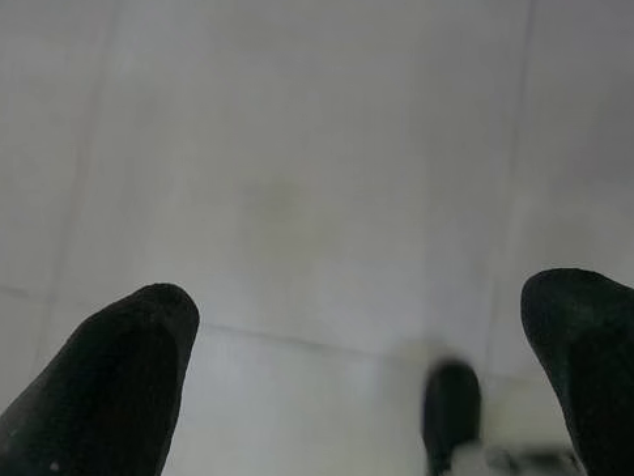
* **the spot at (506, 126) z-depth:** 63 cm
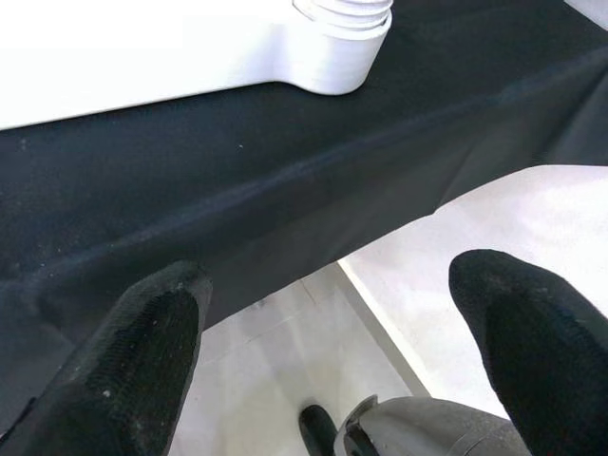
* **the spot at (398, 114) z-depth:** 24 cm
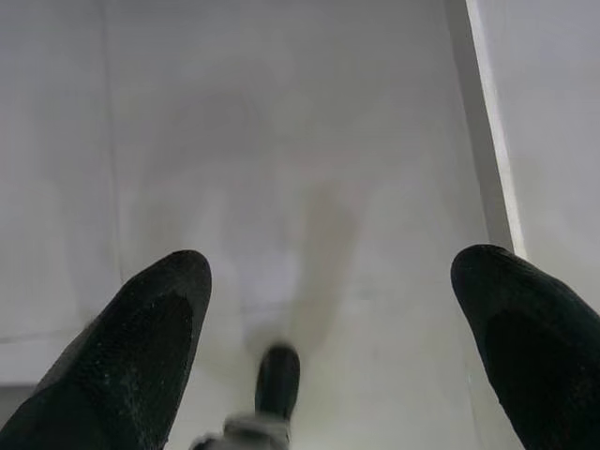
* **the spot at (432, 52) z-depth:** 81 cm
